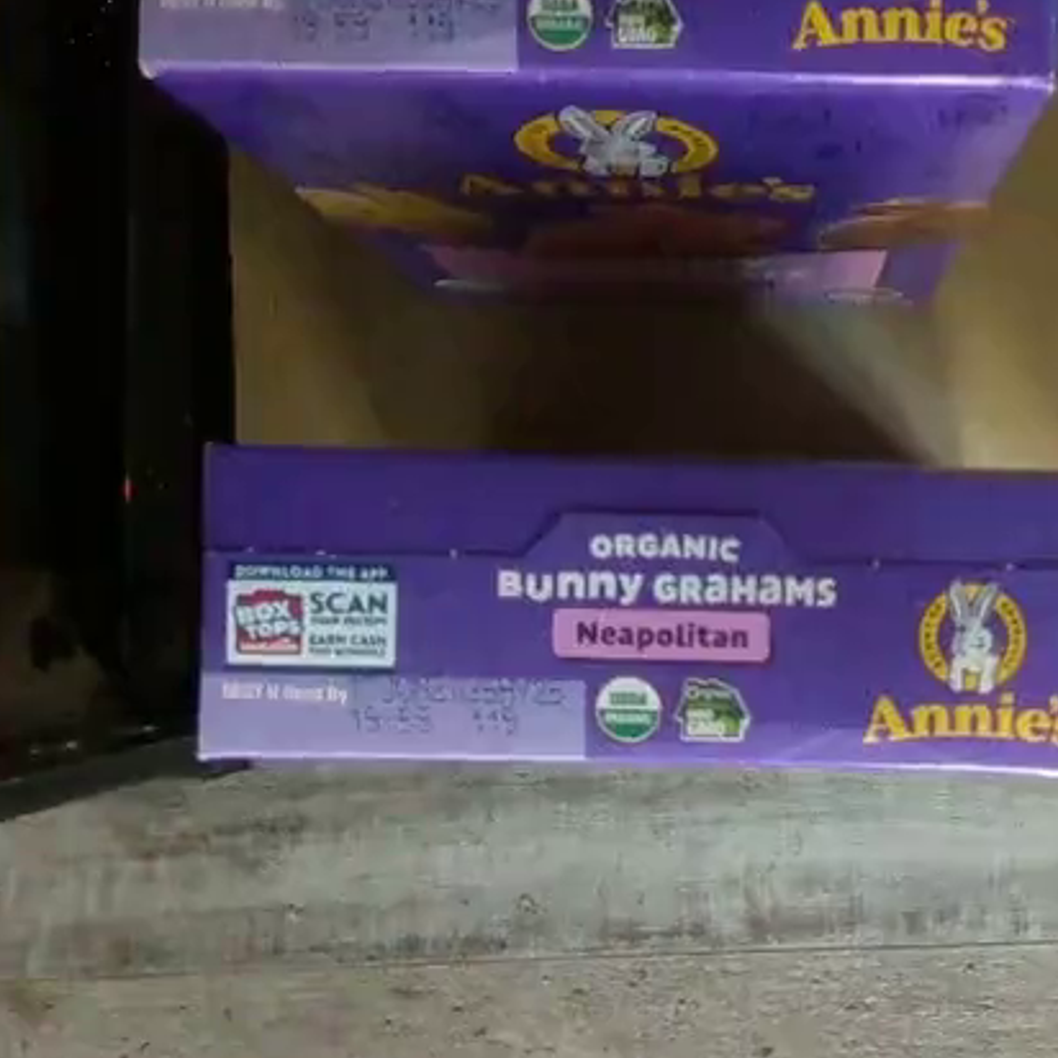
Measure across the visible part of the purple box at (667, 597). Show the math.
Actual size ≈ 4.3 cm
Opposite edges: (664, 762), (670, 464)
Size in pixels = √((670 - 664)² + (762 - 464)²) = 298 px
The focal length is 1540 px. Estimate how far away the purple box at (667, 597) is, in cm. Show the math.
Distance from the camera = focal length · actual size / size in pixels = 1540 · 4.3 / 298 = 22.2 cm
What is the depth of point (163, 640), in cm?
37.4
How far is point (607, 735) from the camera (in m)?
0.225
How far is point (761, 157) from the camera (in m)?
0.266
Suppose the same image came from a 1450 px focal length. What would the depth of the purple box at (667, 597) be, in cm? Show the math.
Distance from the camera = focal length · actual size / size in pixels = 1450 · 4.3 / 298 = 20.9 cm
